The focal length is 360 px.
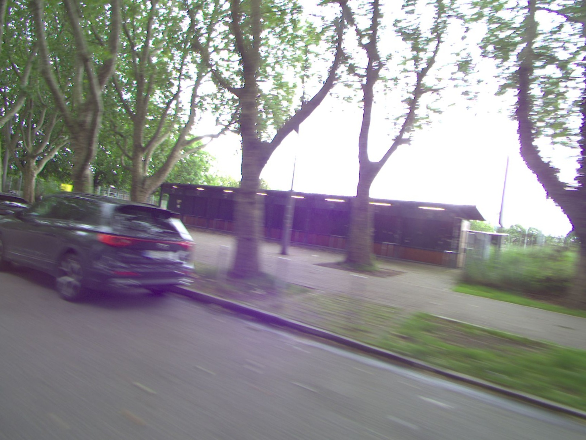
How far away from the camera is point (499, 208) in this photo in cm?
1424

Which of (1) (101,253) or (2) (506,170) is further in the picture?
(2) (506,170)

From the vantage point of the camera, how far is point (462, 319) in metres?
7.39

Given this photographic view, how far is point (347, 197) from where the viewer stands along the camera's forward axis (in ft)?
69.3

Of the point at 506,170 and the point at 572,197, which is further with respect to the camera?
the point at 506,170

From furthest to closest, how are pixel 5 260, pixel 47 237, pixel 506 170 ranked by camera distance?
pixel 506 170 → pixel 5 260 → pixel 47 237

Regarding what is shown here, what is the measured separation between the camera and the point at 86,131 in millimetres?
12087

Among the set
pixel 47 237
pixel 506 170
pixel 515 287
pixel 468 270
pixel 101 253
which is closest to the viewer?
pixel 101 253

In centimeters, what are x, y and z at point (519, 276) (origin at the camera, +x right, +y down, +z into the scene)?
(789, 187, 1236)

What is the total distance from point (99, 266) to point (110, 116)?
2087 cm

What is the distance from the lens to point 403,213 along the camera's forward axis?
20.3 meters

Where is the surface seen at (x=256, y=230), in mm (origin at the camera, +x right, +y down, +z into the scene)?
(-826, 222, 8200)

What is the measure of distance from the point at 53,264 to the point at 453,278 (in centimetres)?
1403

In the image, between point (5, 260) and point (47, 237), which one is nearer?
point (47, 237)

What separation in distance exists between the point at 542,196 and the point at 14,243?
14.2 metres

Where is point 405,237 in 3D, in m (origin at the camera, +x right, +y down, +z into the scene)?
(6.77, 1.02, 21.53)

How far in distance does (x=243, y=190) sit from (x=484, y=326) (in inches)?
224

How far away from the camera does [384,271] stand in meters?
14.7

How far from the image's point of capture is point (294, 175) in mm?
16142

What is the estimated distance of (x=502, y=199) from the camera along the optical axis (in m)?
14.2

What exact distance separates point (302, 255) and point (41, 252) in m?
12.1

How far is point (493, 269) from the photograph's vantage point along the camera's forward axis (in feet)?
48.1

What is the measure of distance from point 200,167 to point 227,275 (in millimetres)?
35941
